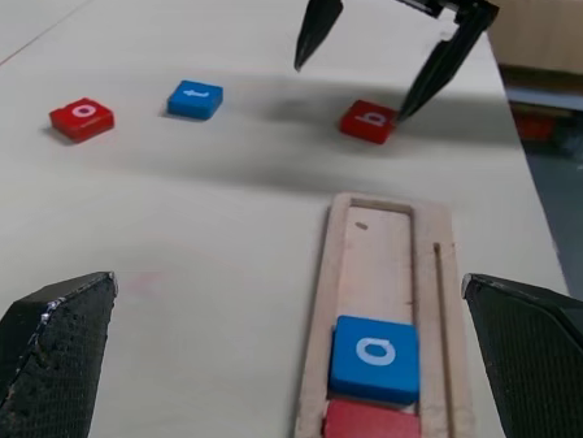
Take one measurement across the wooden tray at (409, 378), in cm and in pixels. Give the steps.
Real size ≈ 6.3 cm
Opposite edges: (305, 364), (467, 386)
Size in pixels = √((467 − 305)² + (386 − 364)²) = 163 px
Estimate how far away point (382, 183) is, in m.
0.304
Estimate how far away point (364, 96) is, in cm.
38.2
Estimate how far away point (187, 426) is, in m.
0.190
